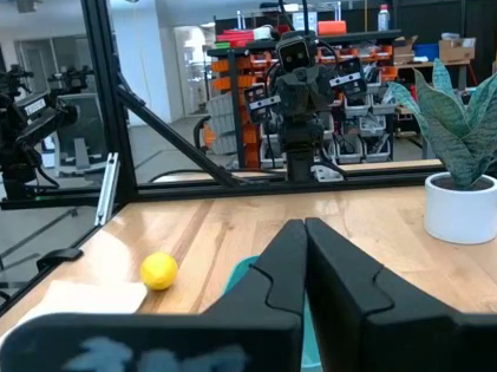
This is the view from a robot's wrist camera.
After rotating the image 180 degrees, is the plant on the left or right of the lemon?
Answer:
left
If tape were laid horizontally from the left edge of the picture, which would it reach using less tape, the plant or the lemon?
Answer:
the lemon
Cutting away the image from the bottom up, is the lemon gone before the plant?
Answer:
yes
